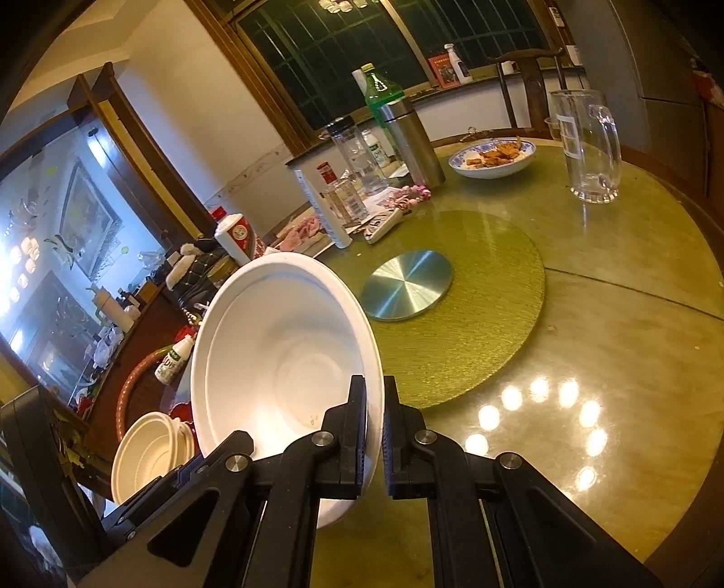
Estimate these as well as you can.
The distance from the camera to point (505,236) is 32.4 centimetres.
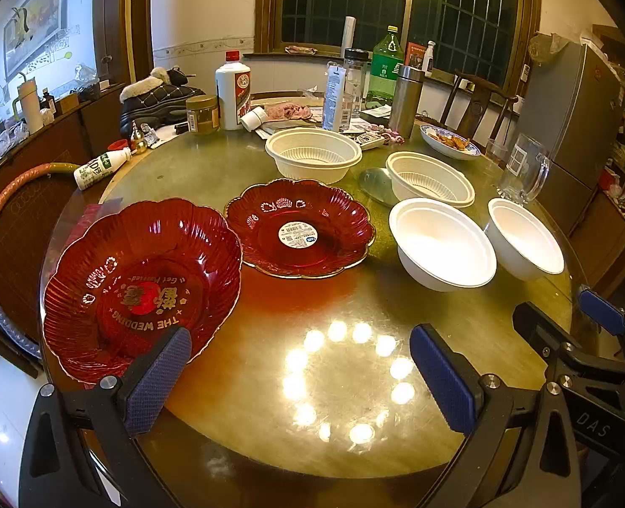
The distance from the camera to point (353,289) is 28.9 centimetres.
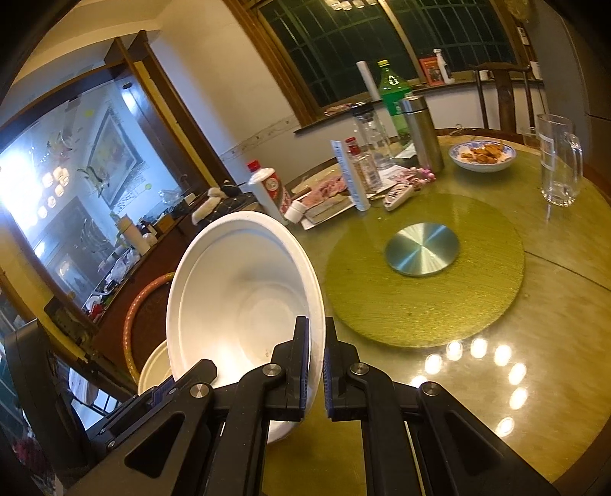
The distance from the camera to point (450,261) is 29.8 centimetres.
